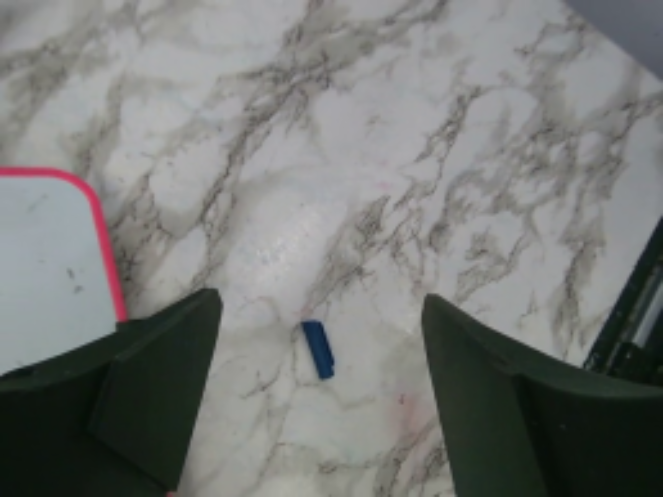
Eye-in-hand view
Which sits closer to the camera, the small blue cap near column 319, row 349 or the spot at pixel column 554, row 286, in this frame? small blue cap near column 319, row 349
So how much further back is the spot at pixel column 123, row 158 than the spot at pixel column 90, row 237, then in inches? 1.9
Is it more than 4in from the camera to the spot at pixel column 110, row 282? Yes
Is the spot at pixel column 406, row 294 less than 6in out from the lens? No
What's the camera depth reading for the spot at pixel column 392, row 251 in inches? 12.5
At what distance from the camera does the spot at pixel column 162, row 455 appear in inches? 4.1
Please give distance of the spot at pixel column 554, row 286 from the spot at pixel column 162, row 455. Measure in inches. 12.8
